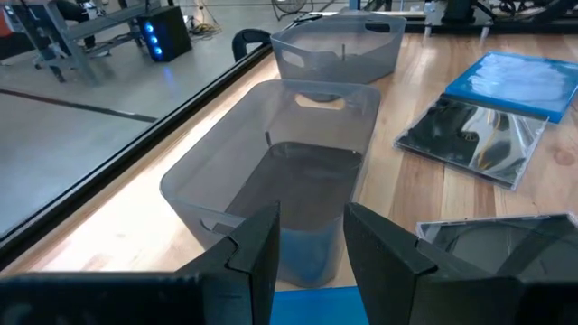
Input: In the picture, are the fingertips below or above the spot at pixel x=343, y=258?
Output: above
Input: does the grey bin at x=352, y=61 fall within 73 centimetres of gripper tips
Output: yes
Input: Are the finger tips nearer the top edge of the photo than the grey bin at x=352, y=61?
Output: no
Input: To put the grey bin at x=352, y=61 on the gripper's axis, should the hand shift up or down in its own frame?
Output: up
